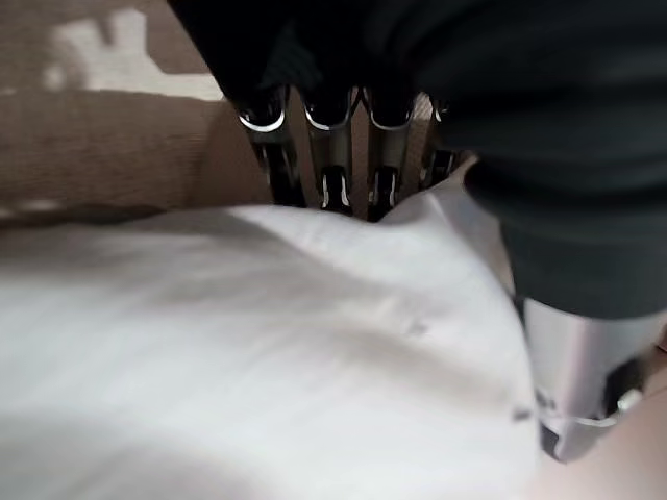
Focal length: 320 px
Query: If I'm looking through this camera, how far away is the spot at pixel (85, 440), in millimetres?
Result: 92 millimetres.
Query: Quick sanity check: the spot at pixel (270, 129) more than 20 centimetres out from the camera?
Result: No.
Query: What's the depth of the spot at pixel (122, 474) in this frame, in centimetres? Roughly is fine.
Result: 9 centimetres.
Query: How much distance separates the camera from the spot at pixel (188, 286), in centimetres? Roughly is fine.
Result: 10 centimetres.
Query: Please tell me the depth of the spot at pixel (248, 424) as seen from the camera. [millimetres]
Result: 98 millimetres.
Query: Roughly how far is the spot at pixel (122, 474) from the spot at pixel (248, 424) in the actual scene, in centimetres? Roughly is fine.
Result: 4 centimetres.
